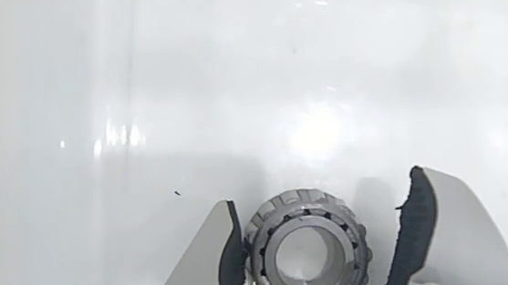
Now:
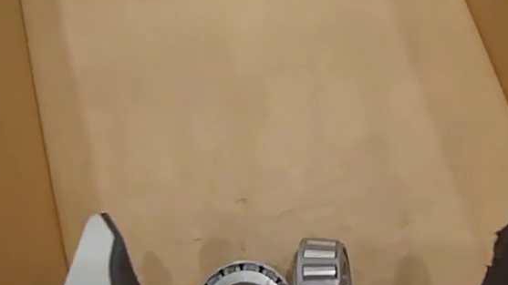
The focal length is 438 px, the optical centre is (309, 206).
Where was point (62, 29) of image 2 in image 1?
out of view
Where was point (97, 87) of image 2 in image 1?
out of view
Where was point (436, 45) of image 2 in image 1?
out of view
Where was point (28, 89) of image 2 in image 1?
out of view
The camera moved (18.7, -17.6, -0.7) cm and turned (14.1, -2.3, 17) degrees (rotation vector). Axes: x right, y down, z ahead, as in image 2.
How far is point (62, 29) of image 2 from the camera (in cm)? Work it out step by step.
In image 1: out of view, so can't triangulate
Estimated depth ≈ 19.0 cm
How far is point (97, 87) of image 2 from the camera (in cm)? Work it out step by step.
In image 1: out of view, so can't triangulate
Estimated depth ≈ 18.6 cm
